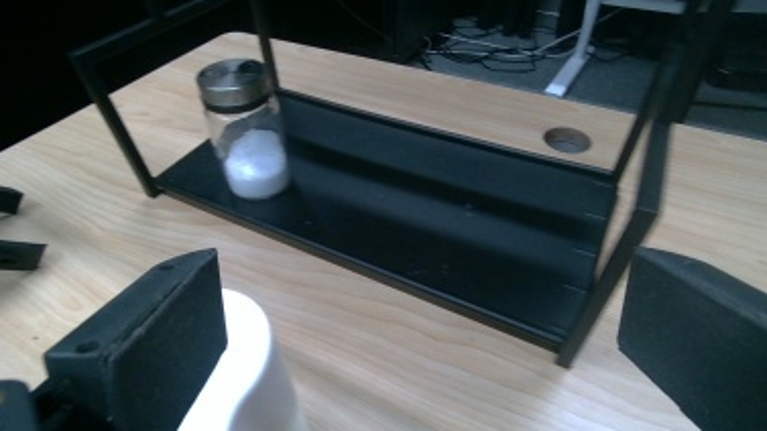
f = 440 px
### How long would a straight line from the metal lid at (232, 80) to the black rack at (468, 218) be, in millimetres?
about 215 millimetres

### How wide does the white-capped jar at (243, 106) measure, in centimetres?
about 5.7 centimetres

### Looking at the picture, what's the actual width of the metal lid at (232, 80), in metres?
about 0.052 metres

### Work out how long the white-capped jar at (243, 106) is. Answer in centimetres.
about 11.5 centimetres

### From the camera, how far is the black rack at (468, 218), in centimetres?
about 37.1 centimetres

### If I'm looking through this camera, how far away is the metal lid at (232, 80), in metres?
about 0.330 metres

